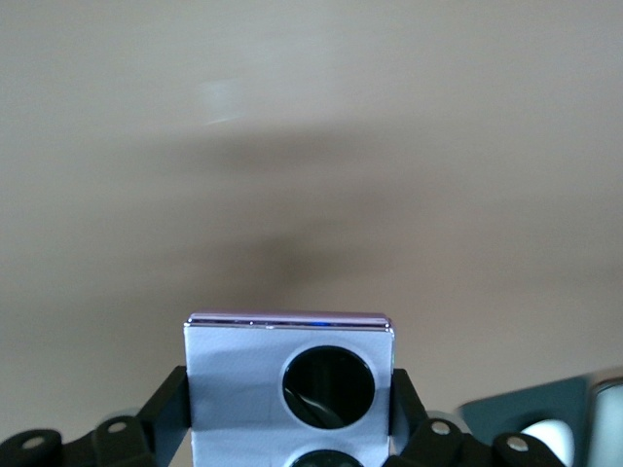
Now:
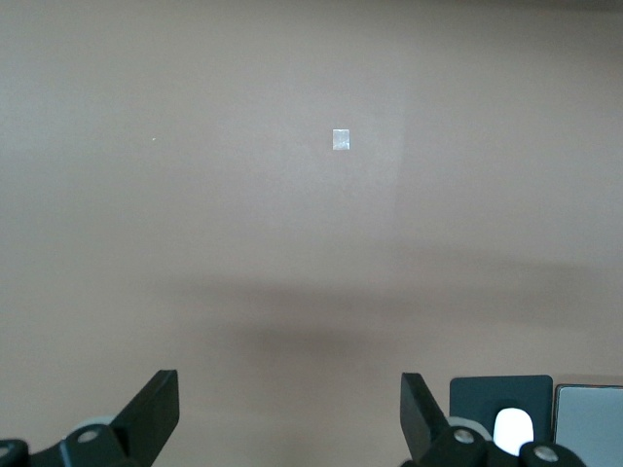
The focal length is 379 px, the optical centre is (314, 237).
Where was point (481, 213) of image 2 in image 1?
[476, 189]
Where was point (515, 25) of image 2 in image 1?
out of view
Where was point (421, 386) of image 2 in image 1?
on the gripper
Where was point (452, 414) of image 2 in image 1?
hidden
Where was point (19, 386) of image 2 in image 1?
out of view
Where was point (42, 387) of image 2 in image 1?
out of view
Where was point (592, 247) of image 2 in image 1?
out of view
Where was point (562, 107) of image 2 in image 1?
out of view
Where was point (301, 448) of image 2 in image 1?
out of view
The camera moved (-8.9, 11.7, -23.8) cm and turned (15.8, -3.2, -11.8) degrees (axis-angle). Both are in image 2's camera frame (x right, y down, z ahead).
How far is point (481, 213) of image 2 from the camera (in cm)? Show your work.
Match in image 1: (476, 189)
Lens distortion: small
Corrected for the turn = (476, 189) rotated by (-15.8, 3.2, 11.8) degrees = (500, 332)
Shift in y = 332 - 213 = 119 px
Pixels from centre = 332 - 237 = 95 px
Depth = (focal length * move down - pixels from centre * move ahead) / shift = (379 * 11.7 - 95 * (-23.8)) / 119 = (4434.3 - (-2261)) / 119 = 6695.3 / 119 = 56.3 cm
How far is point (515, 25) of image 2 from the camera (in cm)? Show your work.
Match in image 1: out of view, so can't triangulate
Depth ≈ 53.3 cm
